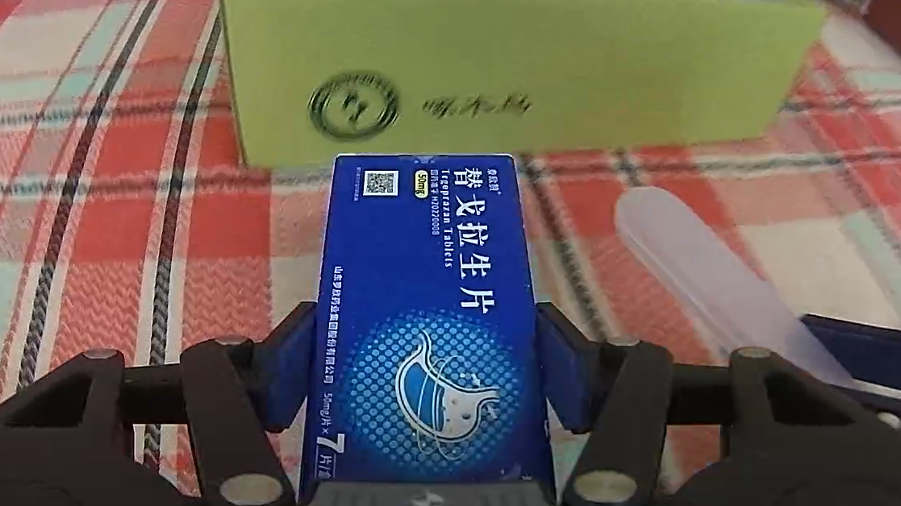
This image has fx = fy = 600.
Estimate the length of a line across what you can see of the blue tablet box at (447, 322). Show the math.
Actual span ≈ 5.1 cm
Edge pixels: (315, 326), (534, 320)
Span in pixels = √((534 - 315)² + (326 - 320)²) = 219 px
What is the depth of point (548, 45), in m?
0.227
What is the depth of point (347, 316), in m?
0.139
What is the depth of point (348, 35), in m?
0.206
